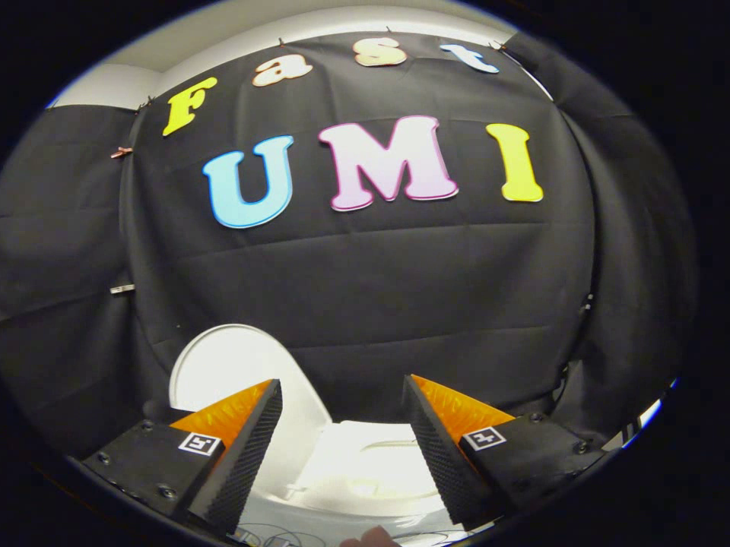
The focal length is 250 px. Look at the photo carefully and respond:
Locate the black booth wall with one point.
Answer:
(381, 289)

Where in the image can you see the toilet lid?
(229,365)

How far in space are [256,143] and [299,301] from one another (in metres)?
0.633

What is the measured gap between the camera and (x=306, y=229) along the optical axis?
70.3 centimetres

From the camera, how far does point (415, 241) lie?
685mm

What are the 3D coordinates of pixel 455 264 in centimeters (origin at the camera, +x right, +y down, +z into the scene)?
(27.0, -3.3, 69.1)

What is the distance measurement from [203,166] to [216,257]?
417 millimetres

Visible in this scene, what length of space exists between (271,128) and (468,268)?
80.6 cm

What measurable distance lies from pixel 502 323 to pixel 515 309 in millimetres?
71

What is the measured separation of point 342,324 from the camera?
2.550ft

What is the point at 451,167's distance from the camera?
2.002 feet

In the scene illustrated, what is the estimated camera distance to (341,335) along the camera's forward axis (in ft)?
2.583

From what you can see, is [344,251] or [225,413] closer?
[225,413]

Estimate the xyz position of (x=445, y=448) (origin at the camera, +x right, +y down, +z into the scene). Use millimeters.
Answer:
(34, 79, 68)

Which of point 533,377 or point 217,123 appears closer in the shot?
point 217,123

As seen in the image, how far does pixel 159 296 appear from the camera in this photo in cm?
86.7

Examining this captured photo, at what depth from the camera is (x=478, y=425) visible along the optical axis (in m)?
0.080

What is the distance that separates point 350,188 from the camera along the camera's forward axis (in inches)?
25.56

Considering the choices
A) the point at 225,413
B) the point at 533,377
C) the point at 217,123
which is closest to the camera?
the point at 225,413
